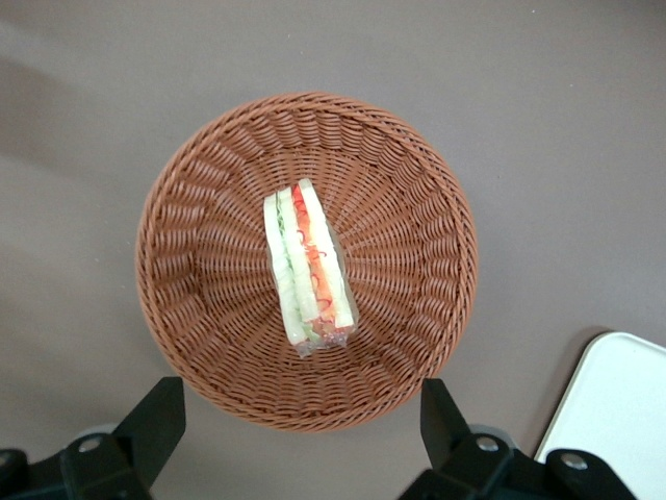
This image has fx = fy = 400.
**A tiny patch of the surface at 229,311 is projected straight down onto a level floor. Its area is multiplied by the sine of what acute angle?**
85 degrees

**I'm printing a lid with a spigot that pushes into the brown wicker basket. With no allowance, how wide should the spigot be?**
272 millimetres

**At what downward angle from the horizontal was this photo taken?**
85 degrees

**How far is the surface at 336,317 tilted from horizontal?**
23 degrees

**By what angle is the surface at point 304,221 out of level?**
45 degrees

